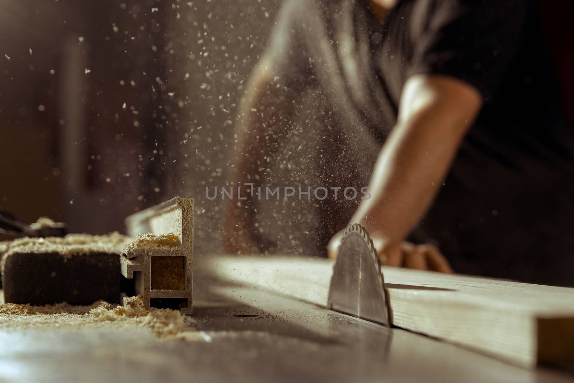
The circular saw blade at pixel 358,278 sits 63 centimetres from the camera.
